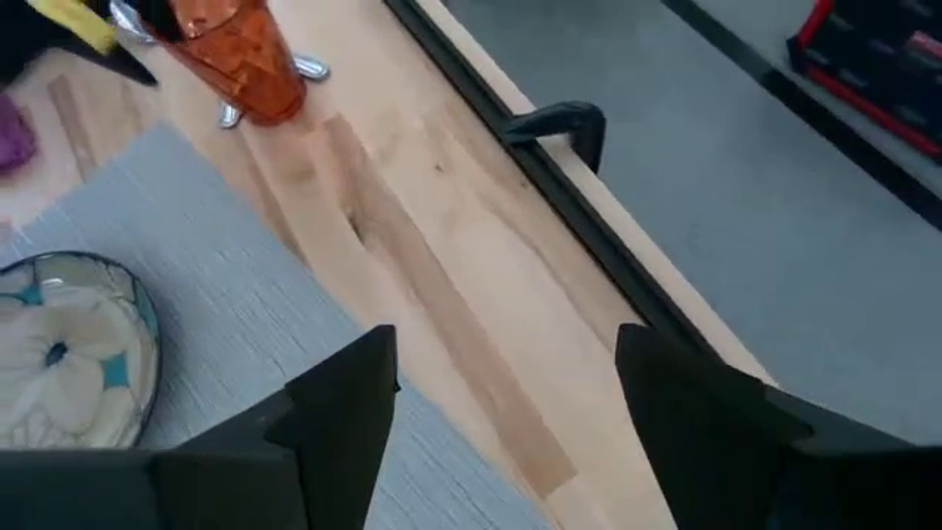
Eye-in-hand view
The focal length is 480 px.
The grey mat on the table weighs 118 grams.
Question: Compute the distance along the gripper's forward axis from the finger tips to the cup located at 236,59.
Answer: Approx. 30.6 cm

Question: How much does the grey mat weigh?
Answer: The grey mat weighs 118 grams.

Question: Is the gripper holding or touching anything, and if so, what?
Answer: The gripper isn't holding anything; its jaws are open and empty.

Question: Sideways adjustment for the cup located at 236,59?
Answer: Left: 19.2 cm

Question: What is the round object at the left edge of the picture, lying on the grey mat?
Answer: It is a plate or shallow dish decorated with a large white flower.

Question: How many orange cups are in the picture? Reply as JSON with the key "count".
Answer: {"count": 1}

